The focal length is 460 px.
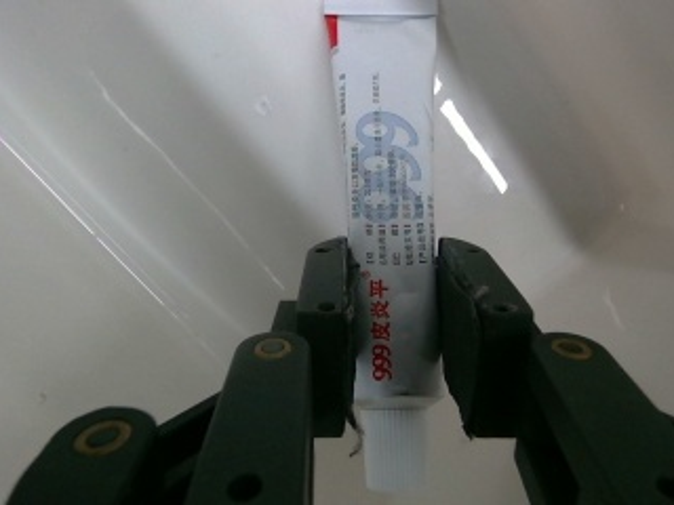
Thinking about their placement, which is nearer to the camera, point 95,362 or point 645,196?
point 645,196

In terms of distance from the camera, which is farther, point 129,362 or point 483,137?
point 129,362

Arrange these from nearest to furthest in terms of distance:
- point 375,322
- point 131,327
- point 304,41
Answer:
point 375,322 → point 304,41 → point 131,327

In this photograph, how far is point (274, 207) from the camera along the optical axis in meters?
0.16

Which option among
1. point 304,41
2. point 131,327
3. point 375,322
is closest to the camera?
point 375,322

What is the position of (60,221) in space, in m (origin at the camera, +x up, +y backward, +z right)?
(0.011, -0.162, -0.096)

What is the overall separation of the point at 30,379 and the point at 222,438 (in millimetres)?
164

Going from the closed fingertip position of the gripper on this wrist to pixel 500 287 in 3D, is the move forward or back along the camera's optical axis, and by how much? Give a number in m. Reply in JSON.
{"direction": "back", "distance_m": 0.029}

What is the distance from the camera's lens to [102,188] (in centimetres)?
15.9

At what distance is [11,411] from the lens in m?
0.18

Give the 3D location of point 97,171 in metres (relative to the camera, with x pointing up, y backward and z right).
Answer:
(0.027, -0.158, -0.080)

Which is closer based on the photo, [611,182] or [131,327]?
[611,182]

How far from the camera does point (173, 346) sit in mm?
171

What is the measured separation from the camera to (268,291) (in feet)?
0.54

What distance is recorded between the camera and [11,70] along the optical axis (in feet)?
0.49

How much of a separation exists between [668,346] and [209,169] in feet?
0.53

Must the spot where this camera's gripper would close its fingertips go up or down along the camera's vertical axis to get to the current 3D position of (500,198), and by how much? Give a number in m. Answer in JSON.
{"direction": "up", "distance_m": 0.024}

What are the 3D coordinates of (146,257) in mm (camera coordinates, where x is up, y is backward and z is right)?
(-2, -164, -67)

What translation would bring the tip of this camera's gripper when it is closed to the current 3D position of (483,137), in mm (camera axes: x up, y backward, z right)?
(44, -35, 34)

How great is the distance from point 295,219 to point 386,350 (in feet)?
0.24

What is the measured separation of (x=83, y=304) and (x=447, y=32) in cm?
15.5

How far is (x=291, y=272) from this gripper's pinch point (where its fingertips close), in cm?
5.9

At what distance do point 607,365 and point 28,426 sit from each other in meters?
0.21

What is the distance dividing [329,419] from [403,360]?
24 mm

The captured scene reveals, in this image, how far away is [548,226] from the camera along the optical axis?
0.15m

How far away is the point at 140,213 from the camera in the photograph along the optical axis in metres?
0.16

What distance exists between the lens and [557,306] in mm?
160
